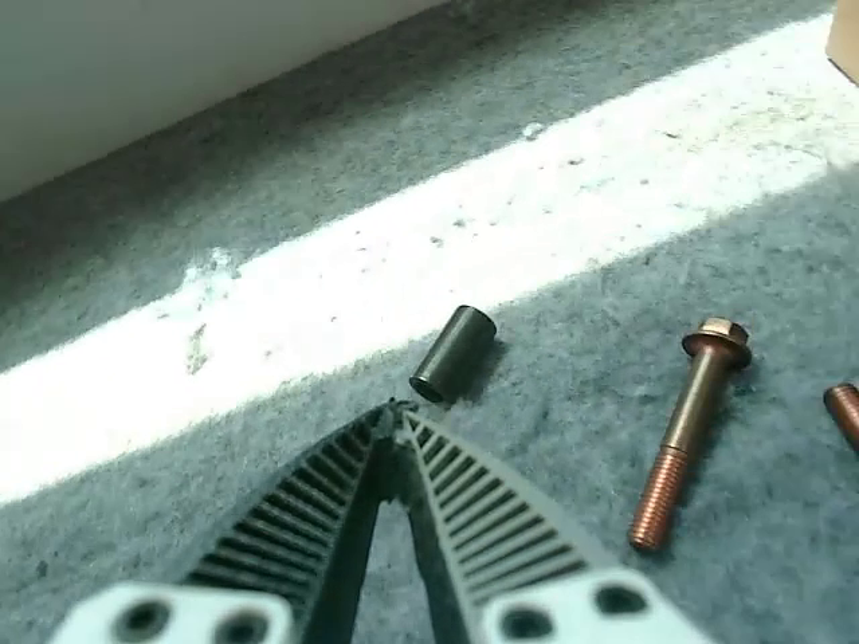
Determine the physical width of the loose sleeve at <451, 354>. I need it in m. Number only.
0.019

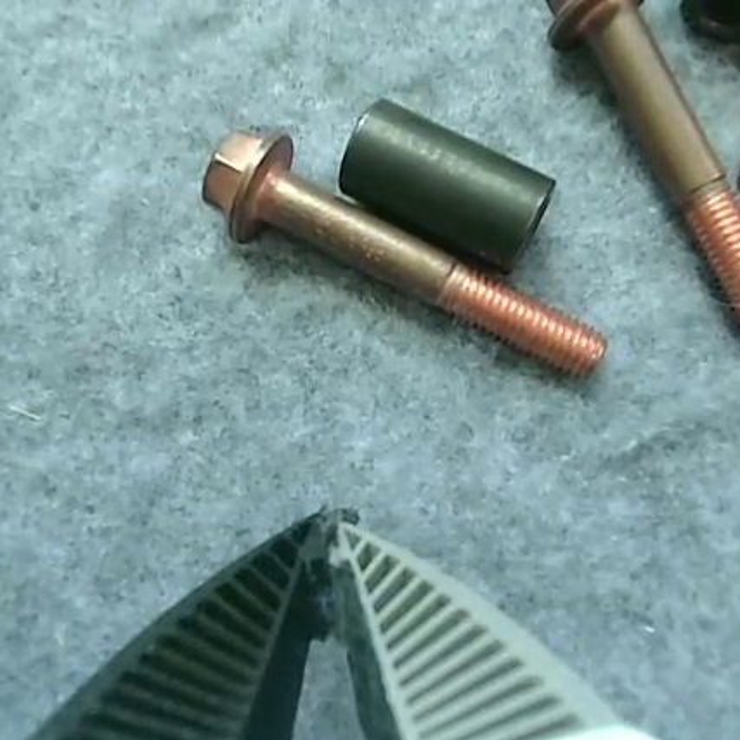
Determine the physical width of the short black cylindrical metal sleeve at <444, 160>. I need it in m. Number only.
0.018

